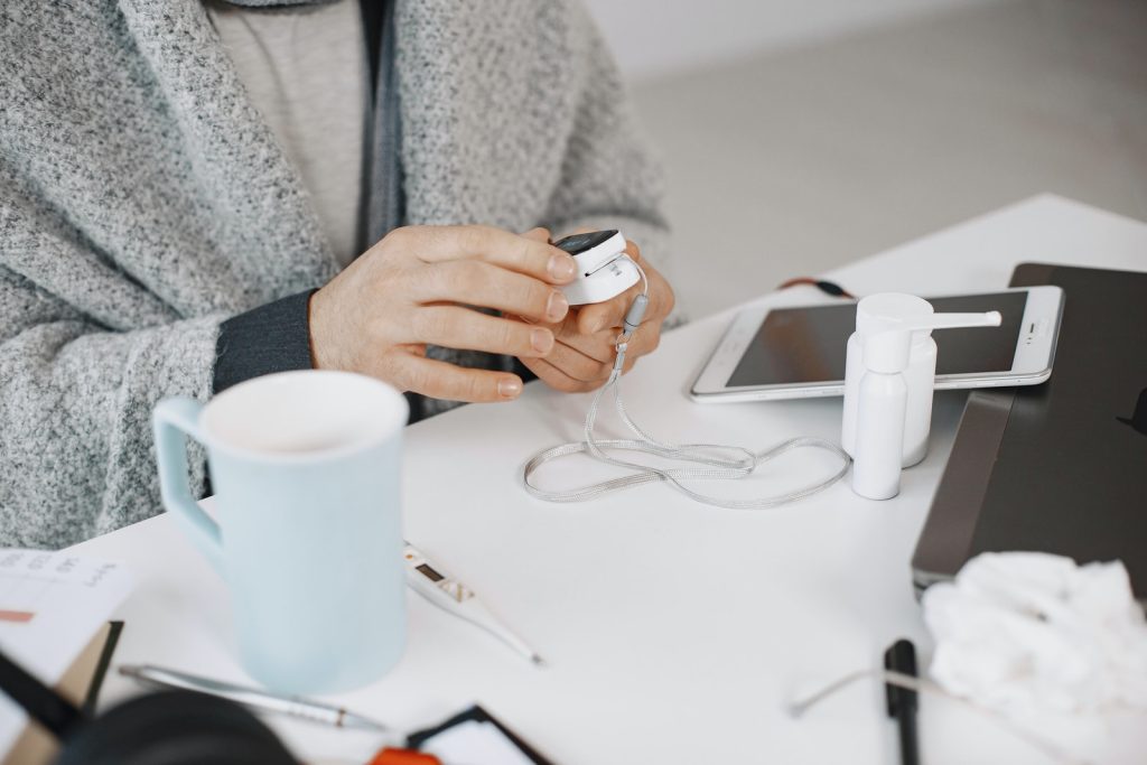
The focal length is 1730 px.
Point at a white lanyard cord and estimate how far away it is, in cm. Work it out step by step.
Location: (682, 453)
Opposite edges: (533, 456), (844, 476)
Apparent size = sqrt((844 - 533)^2 + (476 - 456)^2) = 312 px
Real size ≈ 15.9 cm
Distance = focal length * real size / apparent size = 1730 * 15.9 / 312 = 88.2 cm
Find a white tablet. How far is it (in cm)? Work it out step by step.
Location: (828, 328)
Opposite edges: (705, 366), (1055, 332)
Apparent size = sqrt((1055 - 705)^2 + (366 - 332)^2) = 352 px
Real size ≈ 19.2 cm
Distance = focal length * real size / apparent size = 1730 * 19.2 / 352 = 94.4 cm
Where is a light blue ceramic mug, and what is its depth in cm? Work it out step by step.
Location: (298, 521)
Opposite edges: (264, 379), (342, 688)
Apparent size = sqrt((342 - 264)^2 + (688 - 379)^2) = 319 px
Real size ≈ 12.9 cm
Distance = focal length * real size / apparent size = 1730 * 12.9 / 319 = 70.0 cm
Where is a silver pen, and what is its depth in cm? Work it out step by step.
Location: (250, 697)
Opposite edges: (120, 669), (388, 728)
Apparent size = sqrt((388 - 120)^2 + (728 - 669)^2) = 274 px
Real size ≈ 11.3 cm
Distance = focal length * real size / apparent size = 1730 * 11.3 / 274 = 71.3 cm
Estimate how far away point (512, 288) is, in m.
0.847
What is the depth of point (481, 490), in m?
0.865
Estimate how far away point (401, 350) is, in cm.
88.9
